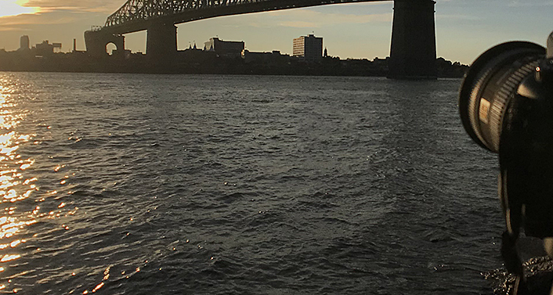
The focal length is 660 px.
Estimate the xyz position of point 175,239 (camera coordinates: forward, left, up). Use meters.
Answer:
(9.30, 1.32, -1.22)

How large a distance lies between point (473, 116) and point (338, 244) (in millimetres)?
6939

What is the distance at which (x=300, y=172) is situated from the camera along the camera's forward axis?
15378 mm

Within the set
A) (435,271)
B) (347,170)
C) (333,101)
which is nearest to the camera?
(435,271)

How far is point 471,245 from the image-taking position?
827cm

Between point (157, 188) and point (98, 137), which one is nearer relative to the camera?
point (157, 188)

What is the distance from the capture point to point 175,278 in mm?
7485

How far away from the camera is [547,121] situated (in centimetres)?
133

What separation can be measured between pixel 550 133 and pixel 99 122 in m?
30.9

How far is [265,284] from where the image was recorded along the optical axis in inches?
280

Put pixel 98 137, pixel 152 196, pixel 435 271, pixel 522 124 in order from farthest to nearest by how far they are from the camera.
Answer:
pixel 98 137
pixel 152 196
pixel 435 271
pixel 522 124

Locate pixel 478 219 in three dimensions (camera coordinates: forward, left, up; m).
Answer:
(9.86, -3.10, -1.11)

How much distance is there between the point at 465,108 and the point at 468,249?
21.6ft

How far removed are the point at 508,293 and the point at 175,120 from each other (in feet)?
85.7

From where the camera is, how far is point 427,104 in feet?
137

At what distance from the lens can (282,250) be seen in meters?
8.43

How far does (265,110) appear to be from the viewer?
37022 mm

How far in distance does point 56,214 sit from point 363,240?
5.28 meters

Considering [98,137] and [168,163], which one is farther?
[98,137]

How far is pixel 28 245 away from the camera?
933cm

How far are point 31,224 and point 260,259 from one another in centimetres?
435

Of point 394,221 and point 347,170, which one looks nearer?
point 394,221

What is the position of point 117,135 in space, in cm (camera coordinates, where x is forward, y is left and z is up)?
(2500, 563, 48)
